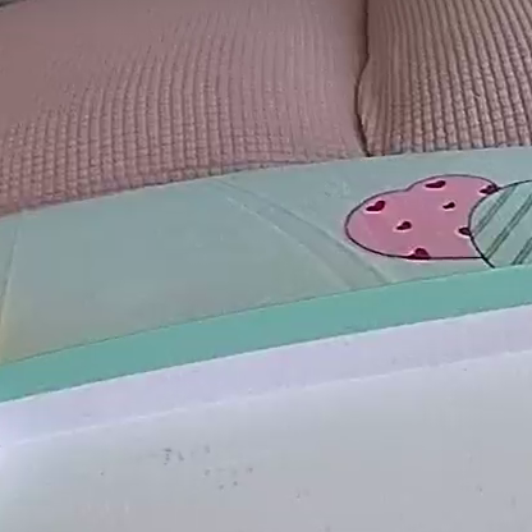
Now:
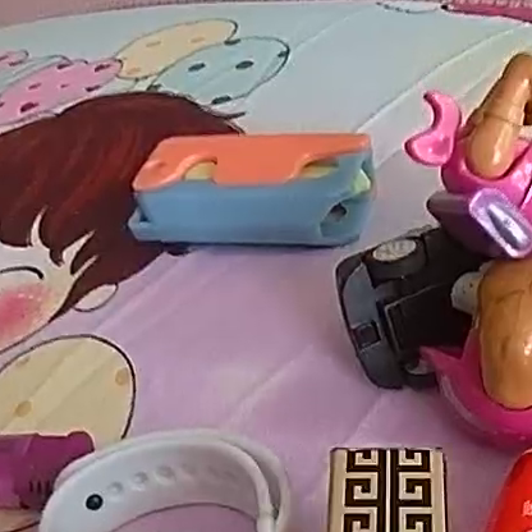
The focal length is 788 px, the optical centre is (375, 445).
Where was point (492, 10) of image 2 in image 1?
out of view
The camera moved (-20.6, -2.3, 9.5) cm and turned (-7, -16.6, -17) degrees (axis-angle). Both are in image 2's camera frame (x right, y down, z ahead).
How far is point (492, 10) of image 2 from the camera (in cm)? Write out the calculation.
In image 1: out of view, so can't triangulate
Depth ≈ 30.5 cm
